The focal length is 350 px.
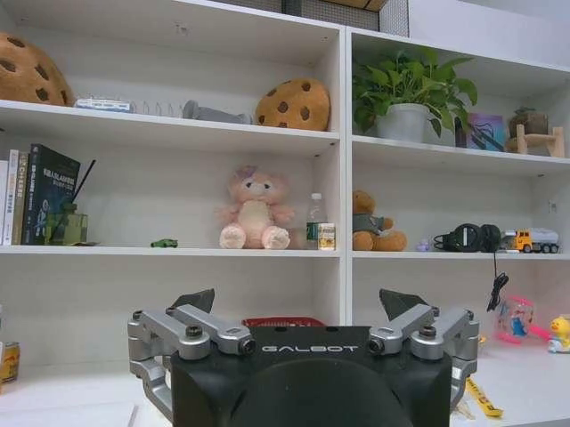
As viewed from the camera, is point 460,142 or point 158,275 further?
point 460,142

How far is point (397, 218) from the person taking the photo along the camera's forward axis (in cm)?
131.6

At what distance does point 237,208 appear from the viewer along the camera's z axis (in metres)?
1.07

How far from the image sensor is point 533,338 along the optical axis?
1.38 meters

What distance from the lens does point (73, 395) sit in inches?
31.76

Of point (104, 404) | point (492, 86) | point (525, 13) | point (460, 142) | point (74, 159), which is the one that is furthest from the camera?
point (525, 13)

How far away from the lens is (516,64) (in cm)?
122.4

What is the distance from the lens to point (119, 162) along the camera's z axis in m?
1.09

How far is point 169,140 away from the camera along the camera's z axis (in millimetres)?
1033

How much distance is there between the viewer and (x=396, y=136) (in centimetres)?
111.9

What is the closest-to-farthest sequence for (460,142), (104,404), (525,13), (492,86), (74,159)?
(104,404) → (74,159) → (460,142) → (492,86) → (525,13)

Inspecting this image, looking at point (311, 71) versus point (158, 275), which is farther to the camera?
point (311, 71)

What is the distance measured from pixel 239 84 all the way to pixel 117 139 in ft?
1.46

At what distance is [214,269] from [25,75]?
28.56 inches

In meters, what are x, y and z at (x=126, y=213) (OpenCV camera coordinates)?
(-0.477, -0.007, 1.082)

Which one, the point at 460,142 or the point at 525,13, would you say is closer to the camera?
the point at 460,142

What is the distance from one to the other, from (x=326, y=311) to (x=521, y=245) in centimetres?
80.5

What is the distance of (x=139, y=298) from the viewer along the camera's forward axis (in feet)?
3.51

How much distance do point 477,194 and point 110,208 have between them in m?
1.38

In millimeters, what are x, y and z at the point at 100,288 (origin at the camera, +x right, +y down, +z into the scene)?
(-543, 220, 1046)

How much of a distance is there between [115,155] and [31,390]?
0.67 metres

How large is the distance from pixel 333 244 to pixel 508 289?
89.6cm

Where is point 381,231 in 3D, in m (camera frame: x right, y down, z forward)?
(0.371, 0.058, 1.276)
